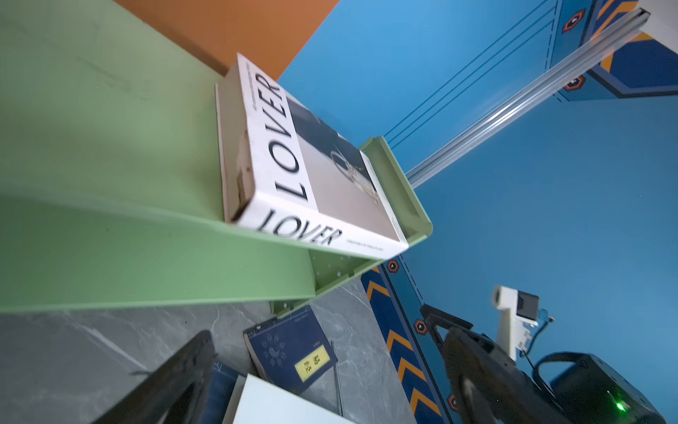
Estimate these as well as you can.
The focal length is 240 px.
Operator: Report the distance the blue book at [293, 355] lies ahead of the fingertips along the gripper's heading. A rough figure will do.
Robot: 0.24 m.
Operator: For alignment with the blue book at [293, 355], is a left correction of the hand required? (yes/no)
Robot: yes
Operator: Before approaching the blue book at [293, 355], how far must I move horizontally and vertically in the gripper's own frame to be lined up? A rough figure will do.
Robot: Left: 0.07 m, down: 0.37 m.
